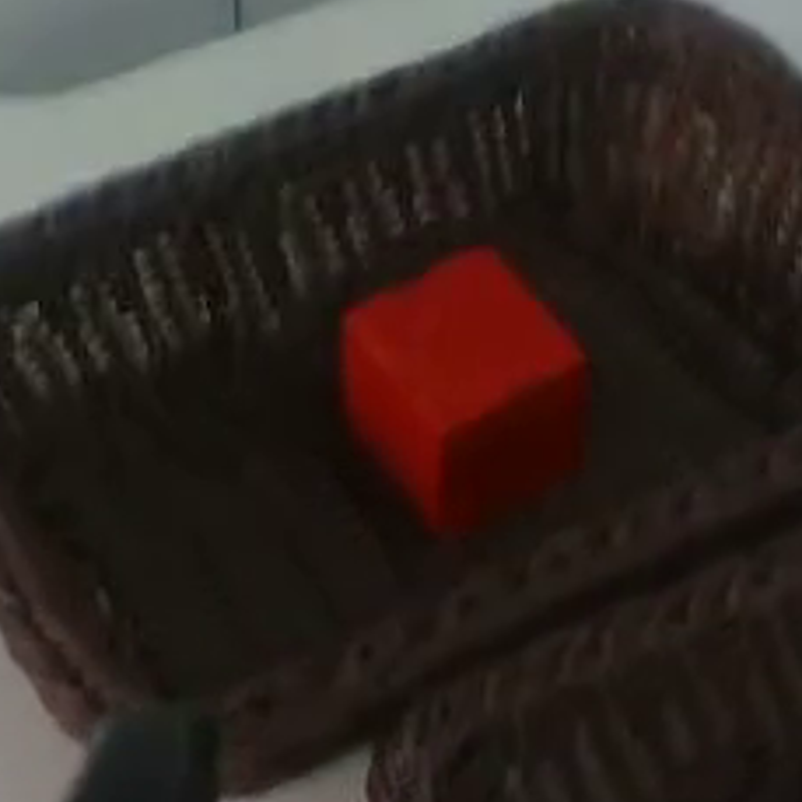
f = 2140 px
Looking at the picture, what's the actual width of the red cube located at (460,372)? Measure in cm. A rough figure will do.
7 centimeters

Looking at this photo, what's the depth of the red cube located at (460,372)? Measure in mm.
It's roughly 575 millimeters from the lens.

